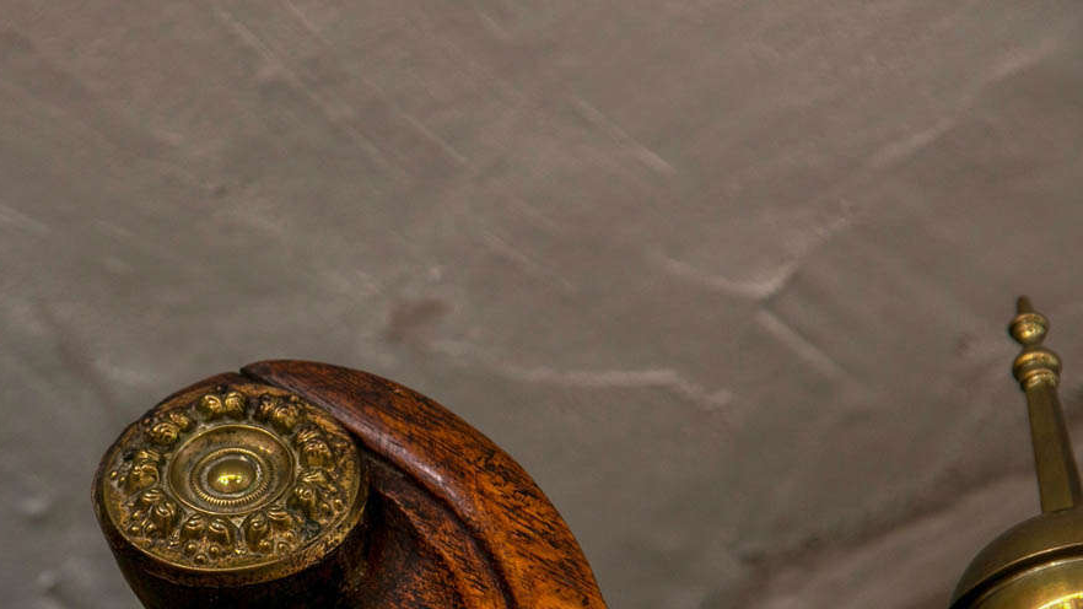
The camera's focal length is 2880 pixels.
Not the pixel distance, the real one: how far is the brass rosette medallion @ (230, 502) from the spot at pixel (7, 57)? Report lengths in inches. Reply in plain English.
Straight-line distance, the brass rosette medallion @ (230, 502) to the spot at pixel (7, 57): 11.9in.

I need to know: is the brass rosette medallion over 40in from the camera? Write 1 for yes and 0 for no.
0

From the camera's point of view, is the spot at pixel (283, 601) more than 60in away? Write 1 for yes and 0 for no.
0

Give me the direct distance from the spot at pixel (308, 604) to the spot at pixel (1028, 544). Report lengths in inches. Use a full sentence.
The segment joining the spot at pixel (308, 604) and the spot at pixel (1028, 544) has a length of 7.9in.

